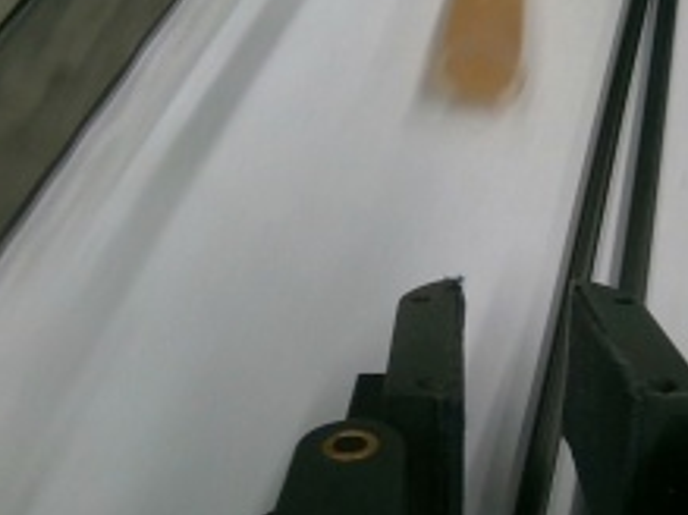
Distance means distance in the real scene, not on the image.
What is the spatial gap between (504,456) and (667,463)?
55 millimetres

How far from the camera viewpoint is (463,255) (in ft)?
0.464

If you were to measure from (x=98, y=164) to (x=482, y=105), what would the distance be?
88mm

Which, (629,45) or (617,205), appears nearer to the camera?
(617,205)

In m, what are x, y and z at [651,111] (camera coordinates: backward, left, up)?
(-0.152, -0.072, 0.034)

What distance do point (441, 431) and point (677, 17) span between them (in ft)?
0.467

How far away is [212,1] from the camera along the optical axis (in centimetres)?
18.5

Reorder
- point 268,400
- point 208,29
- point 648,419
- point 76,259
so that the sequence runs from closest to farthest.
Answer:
1. point 648,419
2. point 268,400
3. point 76,259
4. point 208,29

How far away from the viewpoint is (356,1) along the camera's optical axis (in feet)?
0.590

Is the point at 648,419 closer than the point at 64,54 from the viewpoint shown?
Yes

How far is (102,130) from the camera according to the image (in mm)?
169

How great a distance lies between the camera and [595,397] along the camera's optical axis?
80mm

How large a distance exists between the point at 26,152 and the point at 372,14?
0.281 ft

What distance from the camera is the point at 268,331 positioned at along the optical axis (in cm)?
14.0

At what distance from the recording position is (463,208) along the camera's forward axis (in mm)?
147

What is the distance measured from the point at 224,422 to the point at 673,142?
0.374ft

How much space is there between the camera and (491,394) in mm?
127

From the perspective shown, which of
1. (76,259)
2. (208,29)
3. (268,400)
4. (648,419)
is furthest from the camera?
(208,29)

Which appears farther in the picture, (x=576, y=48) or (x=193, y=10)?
(x=193, y=10)

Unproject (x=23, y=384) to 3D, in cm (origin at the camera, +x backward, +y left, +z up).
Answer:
(-14.2, 6.1, -2.5)

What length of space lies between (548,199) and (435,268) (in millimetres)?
30

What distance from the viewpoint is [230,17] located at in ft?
0.596

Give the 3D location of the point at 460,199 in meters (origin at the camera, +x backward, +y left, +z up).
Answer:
(-0.148, -0.026, 0.013)
